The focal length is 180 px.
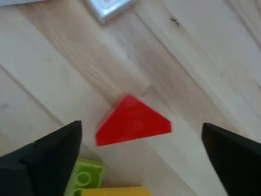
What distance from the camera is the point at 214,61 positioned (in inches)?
7.28

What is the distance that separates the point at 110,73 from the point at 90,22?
0.164 ft

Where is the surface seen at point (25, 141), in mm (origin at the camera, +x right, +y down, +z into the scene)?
(-97, 41, 160)

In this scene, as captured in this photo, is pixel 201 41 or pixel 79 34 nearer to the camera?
pixel 79 34

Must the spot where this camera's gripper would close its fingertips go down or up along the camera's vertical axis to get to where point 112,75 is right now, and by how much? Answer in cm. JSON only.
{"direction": "up", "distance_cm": 4.1}

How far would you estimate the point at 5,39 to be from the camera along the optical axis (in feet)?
0.49

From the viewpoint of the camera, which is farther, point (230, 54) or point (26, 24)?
point (230, 54)

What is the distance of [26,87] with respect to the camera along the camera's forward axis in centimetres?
15.7

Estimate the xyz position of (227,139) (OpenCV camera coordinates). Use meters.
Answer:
(0.046, 0.019, 0.084)

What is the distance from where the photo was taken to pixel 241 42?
0.19 metres

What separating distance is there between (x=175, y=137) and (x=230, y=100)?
73 mm

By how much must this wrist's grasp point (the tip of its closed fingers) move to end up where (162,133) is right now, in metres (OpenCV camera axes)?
(0.019, 0.011, 0.037)

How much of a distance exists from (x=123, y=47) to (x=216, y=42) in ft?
0.32

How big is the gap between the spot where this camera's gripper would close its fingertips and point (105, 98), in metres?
0.07

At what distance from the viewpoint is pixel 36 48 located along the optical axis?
155 mm

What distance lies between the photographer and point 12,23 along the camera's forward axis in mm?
151

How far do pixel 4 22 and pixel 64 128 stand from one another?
12.5 cm

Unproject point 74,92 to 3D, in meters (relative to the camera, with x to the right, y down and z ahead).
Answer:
(-0.052, -0.005, 0.164)

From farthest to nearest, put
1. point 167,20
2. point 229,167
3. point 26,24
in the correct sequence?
point 167,20 → point 26,24 → point 229,167

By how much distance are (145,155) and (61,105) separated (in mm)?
96

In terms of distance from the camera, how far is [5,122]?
0.511ft

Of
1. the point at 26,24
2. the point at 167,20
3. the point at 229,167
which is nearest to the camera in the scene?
the point at 229,167

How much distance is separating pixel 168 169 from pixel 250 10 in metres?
0.19

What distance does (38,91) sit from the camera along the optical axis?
0.520 feet

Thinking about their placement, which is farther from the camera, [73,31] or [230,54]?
[230,54]

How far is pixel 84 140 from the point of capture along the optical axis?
169mm

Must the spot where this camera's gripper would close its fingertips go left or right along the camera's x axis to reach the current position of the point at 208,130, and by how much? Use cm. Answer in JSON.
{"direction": "right", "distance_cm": 3.6}
